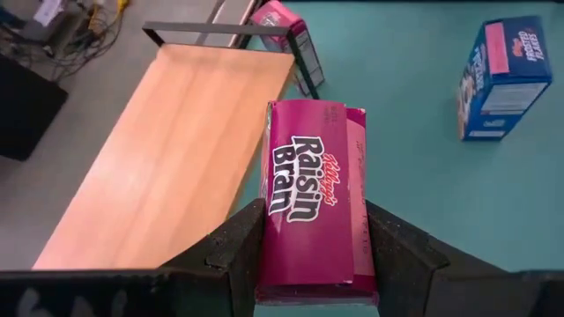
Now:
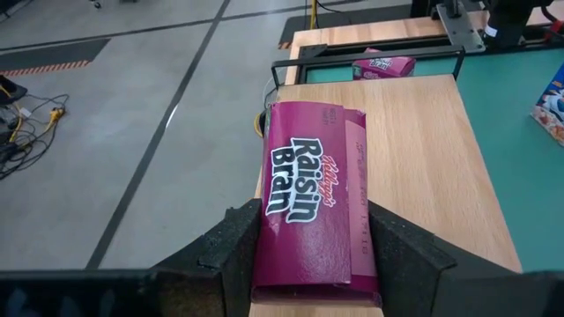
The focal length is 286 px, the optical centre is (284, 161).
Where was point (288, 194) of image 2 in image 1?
moved
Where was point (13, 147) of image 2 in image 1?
[91, 34]
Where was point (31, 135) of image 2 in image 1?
[104, 23]
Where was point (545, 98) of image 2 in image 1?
[462, 81]
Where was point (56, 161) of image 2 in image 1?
[122, 52]
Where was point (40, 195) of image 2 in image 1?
[110, 82]
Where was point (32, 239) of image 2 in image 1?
[105, 119]
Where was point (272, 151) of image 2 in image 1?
moved
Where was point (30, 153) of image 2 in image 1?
[103, 42]
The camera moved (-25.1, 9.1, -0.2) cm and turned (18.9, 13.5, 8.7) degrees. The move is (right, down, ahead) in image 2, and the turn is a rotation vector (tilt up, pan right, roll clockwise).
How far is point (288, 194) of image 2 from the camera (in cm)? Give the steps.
Match in image 1: it moved, so can't triangulate
Depth ~ 8.5 cm
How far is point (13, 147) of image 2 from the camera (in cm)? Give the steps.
Match in image 1: (91, 34)
Lens distortion: small
Without the rotation = (91, 34) rotated by (-18.9, -13.5, -8.7) degrees = (-19, 160)
Parallax in x = -19 - 13 = -32 px
Pixels from centre = -19 - 284 = -303 px
Depth = (focal length * move right - pixels from centre * move ahead) / parallax = (286 * (-25.1) - (-303) * (-0.2)) / (-32) = (-7178.6 - 60.6) / (-32) = -7239.2 / (-32) = 226.2 cm
